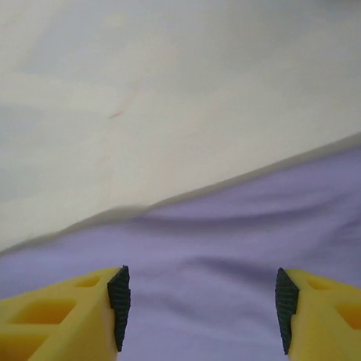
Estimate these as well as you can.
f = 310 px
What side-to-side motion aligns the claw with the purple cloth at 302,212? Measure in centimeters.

5.6 centimeters to the right to line up with the purple cloth at 302,212.

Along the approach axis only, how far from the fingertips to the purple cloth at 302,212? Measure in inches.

The purple cloth at 302,212: 3.0 inches.

